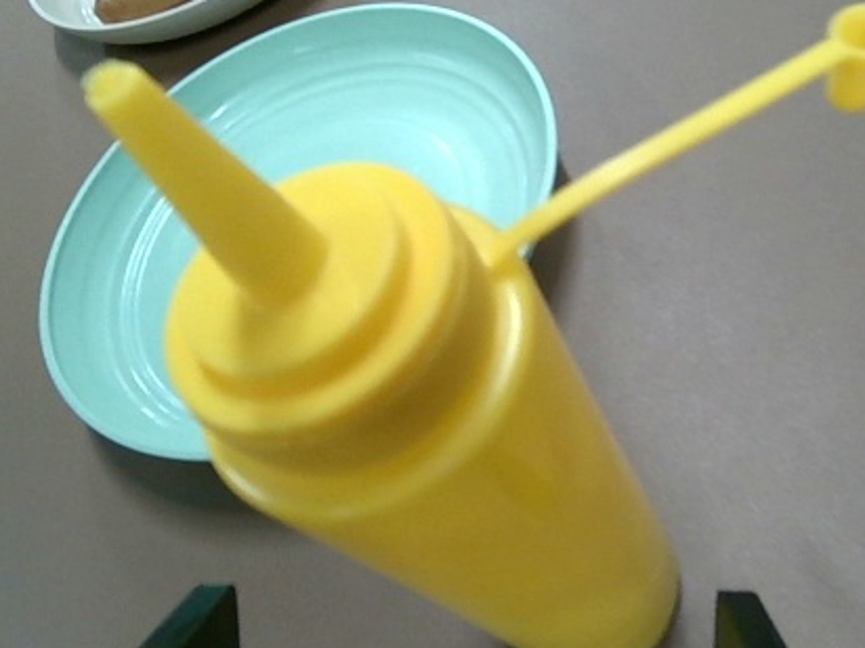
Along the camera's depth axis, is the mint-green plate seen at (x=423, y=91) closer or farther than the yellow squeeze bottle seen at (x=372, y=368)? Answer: Farther.
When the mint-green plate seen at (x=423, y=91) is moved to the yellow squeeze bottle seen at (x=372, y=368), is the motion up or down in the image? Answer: Down.
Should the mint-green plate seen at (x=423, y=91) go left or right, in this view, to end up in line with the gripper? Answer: Right.
